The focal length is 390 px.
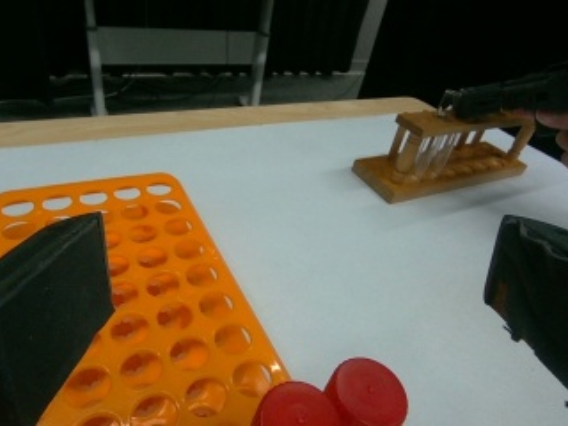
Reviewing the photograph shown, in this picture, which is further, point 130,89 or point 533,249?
point 130,89

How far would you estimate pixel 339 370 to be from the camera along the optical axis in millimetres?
106

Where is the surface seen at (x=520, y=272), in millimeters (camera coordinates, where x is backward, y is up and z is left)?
(-80, -12, -48)

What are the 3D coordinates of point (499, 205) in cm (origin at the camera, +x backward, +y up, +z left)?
(-44.8, 0.9, -24.3)

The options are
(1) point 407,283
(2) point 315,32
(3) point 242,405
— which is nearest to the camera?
(3) point 242,405

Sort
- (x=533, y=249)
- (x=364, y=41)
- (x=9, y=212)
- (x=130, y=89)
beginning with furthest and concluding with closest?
(x=364, y=41)
(x=130, y=89)
(x=9, y=212)
(x=533, y=249)

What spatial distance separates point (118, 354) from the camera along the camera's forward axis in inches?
6.74

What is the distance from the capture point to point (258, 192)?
1.243 ft

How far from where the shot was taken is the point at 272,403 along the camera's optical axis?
0.303 ft

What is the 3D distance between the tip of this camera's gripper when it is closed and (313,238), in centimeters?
22.8

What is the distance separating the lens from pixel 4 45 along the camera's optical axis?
1391mm

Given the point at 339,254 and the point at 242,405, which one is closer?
the point at 242,405

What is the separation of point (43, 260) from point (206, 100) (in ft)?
6.921

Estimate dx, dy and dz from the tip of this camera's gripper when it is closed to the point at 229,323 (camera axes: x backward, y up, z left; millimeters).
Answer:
(-82, -49, 31)

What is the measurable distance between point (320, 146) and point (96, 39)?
1.400 metres

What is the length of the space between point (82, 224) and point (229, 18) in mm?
2139

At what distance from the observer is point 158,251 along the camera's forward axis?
229 millimetres

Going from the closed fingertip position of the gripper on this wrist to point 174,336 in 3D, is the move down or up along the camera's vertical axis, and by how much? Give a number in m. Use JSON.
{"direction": "down", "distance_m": 0.052}

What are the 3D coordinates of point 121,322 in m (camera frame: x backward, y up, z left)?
(-0.185, -0.054, 0.080)

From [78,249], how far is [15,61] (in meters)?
1.778

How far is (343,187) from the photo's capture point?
41.6cm

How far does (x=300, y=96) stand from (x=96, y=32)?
47.71 inches

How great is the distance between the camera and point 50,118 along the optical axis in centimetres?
161.8

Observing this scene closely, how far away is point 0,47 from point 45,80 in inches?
7.96

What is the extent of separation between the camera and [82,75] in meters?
1.934

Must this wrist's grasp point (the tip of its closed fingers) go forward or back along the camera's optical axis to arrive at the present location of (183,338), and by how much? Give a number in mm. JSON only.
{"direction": "forward", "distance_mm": 71}
